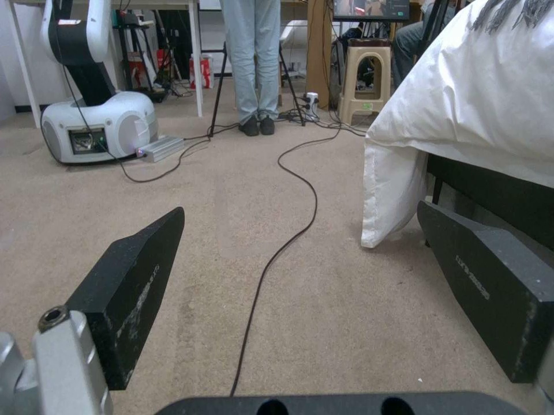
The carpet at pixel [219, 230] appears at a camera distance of one hundred centimetres.
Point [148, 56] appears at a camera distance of three hundred five centimetres.
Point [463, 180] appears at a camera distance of seventy-three centimetres.
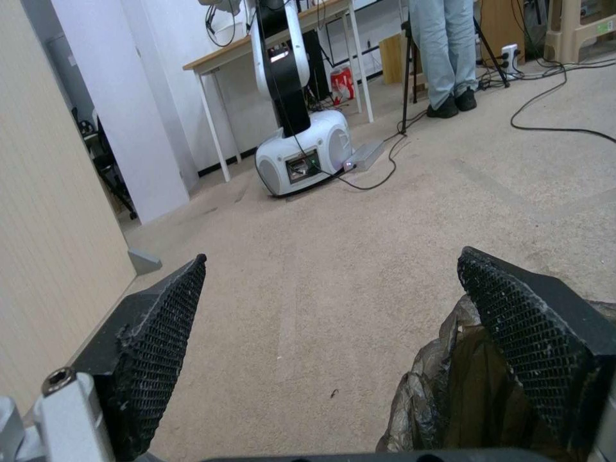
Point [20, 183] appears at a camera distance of one hundred four centimetres.
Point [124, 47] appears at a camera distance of two hundred ten centimetres.
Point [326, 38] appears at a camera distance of four hundred three centimetres.
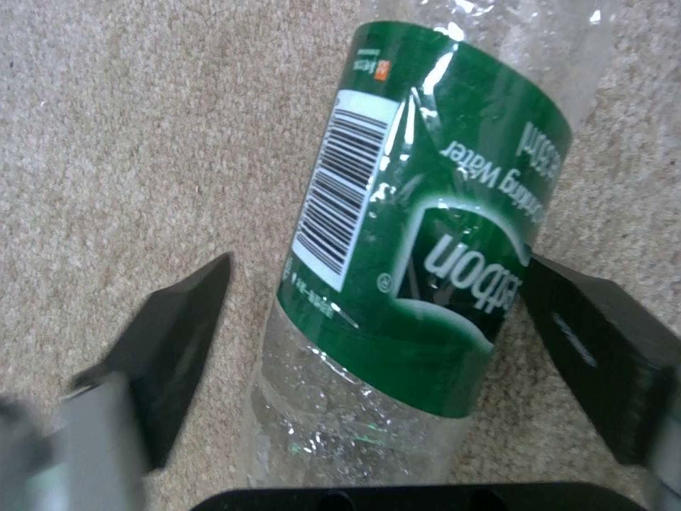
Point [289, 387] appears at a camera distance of eight centimetres.
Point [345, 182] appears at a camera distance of seven centimetres.
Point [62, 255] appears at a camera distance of seventeen centimetres.
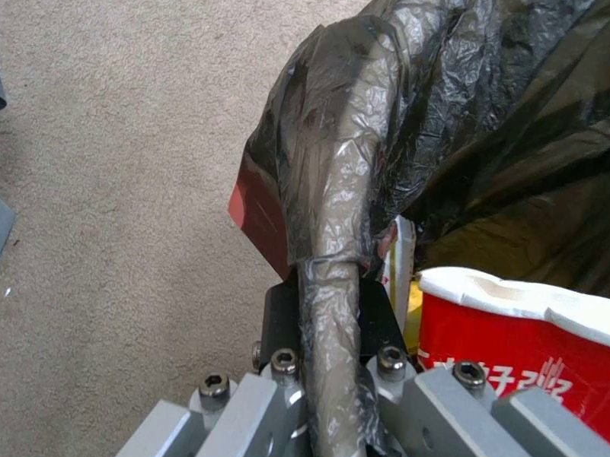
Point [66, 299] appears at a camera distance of thirty-five centimetres.
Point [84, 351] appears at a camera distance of thirty-five centimetres.
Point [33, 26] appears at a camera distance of forty-three centimetres.
